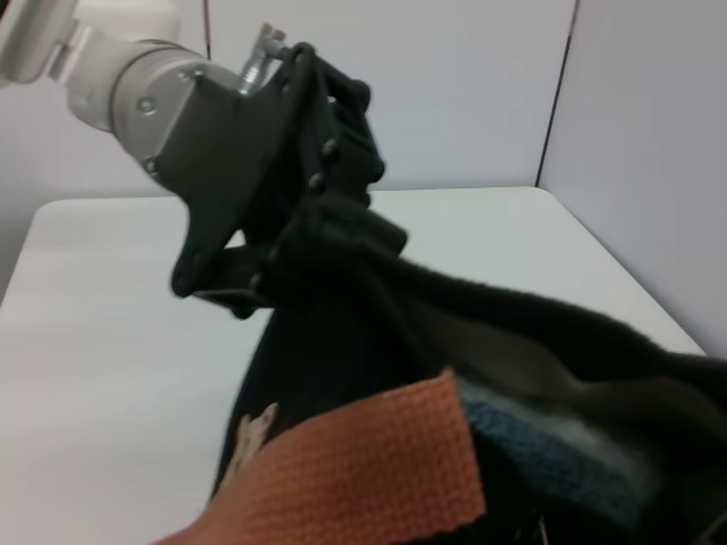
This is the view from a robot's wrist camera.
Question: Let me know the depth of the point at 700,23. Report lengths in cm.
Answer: 58.2 centimetres

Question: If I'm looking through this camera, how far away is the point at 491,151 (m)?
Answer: 0.835 metres

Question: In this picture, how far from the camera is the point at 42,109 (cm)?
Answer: 69.3 centimetres

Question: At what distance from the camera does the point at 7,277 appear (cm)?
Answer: 77.0 centimetres

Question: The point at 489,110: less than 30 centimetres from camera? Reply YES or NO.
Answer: NO

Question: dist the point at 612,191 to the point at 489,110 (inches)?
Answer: 7.0 inches

